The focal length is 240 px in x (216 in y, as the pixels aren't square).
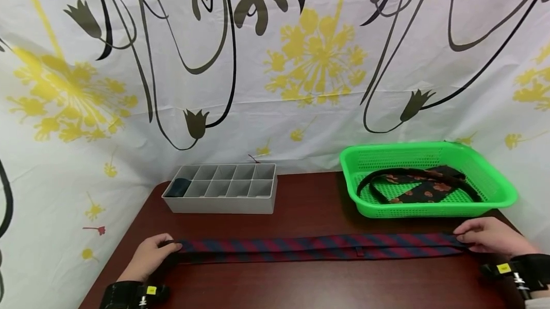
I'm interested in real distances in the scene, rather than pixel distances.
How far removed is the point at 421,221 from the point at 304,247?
0.978 feet

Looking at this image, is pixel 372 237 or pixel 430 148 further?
pixel 430 148

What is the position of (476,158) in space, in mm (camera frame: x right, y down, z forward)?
(553, 12, 656)

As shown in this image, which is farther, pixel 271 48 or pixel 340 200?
pixel 340 200

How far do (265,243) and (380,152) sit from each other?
1.485 feet

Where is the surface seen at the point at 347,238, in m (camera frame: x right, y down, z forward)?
(0.174, 0.224, 0.573)

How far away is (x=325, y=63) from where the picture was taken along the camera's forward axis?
57.2 centimetres

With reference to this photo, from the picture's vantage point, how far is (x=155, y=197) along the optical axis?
0.777 metres

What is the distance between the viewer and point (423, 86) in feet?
1.980

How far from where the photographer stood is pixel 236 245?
587mm

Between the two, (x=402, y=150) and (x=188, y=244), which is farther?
(x=402, y=150)

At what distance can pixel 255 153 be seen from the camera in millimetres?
752

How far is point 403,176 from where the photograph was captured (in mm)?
725

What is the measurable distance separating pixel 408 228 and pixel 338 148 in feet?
0.997

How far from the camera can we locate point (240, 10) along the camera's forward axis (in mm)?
492

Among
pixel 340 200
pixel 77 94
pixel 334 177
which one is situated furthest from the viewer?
pixel 334 177

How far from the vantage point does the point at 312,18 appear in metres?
0.501

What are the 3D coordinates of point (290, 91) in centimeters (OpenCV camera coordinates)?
(4.1, -17.6, 61.2)

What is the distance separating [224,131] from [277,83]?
0.220 m

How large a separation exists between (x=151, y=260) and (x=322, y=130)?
21.53 inches

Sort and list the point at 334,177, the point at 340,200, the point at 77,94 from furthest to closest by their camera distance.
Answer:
1. the point at 334,177
2. the point at 340,200
3. the point at 77,94

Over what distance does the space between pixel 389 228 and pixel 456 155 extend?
0.344 metres

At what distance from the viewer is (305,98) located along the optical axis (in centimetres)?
62.4
